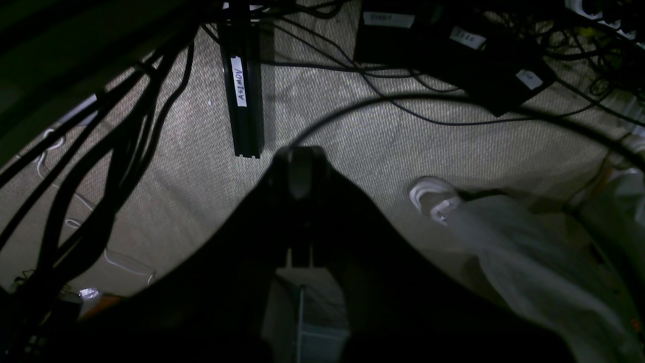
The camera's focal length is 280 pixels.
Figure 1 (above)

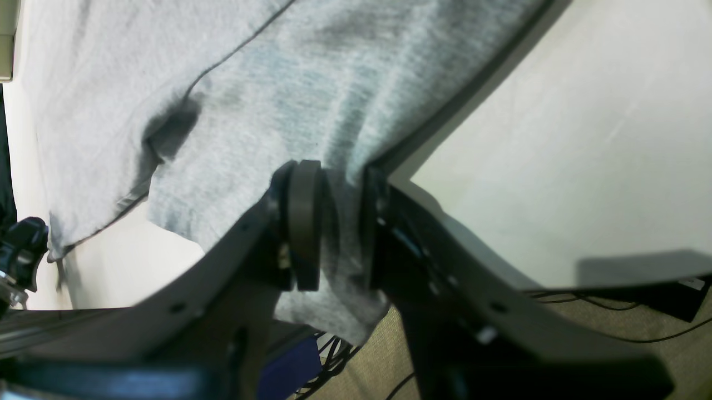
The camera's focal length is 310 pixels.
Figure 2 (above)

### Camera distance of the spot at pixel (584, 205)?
8.1 cm

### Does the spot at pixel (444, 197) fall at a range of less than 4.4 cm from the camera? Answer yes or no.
no

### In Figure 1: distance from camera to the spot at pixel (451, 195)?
66.0 cm

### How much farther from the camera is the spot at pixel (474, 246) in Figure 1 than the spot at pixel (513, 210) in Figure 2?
52.2 cm

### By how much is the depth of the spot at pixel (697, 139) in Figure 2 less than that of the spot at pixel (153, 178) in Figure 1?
69.6 cm

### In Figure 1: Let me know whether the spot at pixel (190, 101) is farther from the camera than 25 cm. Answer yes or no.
yes

